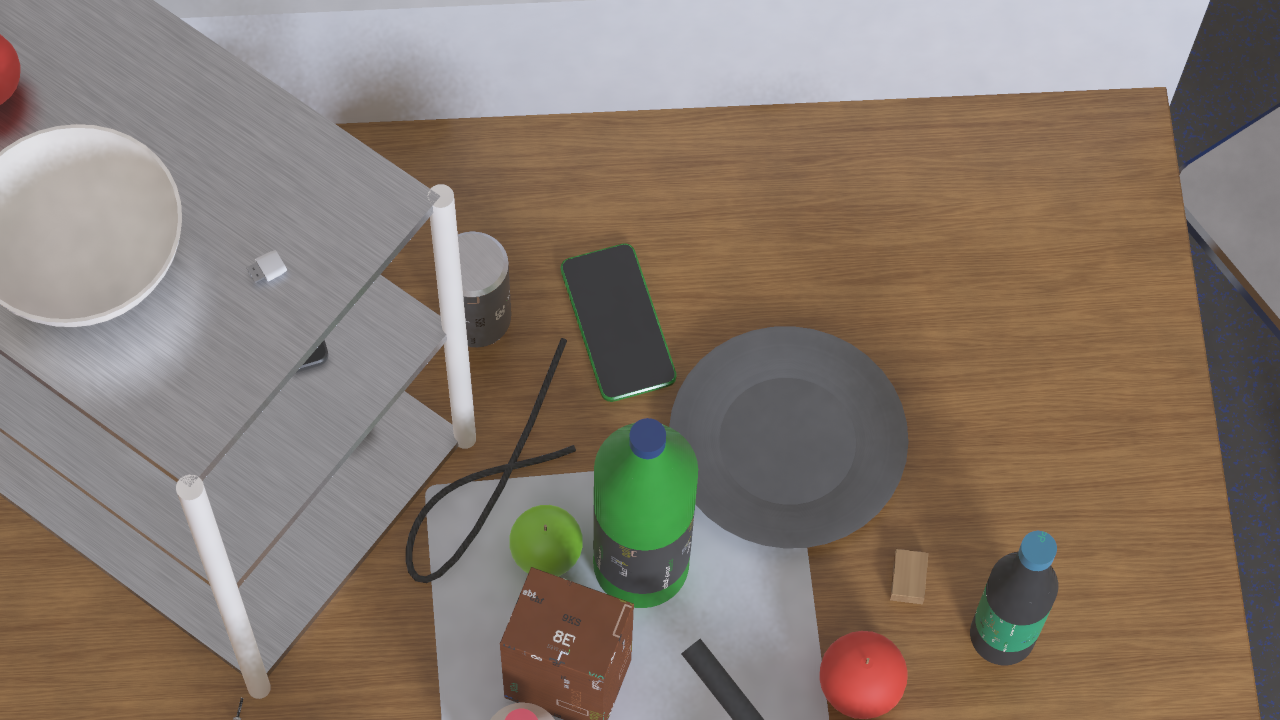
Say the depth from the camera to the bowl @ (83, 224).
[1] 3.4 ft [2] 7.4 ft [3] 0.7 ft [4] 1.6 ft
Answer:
2
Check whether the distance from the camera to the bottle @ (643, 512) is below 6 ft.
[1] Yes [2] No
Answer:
2
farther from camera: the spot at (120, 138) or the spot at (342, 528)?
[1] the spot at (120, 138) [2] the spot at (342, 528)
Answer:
2
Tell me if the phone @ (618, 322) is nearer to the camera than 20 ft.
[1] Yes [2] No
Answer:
1
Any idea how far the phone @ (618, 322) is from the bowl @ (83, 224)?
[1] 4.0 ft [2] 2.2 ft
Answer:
2
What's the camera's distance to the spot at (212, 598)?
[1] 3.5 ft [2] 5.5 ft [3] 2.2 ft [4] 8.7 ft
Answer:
4
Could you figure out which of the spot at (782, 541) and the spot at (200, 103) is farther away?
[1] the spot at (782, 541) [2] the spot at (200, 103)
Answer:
1
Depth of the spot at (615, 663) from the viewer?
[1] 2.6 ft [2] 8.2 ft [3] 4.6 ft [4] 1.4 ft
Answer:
2
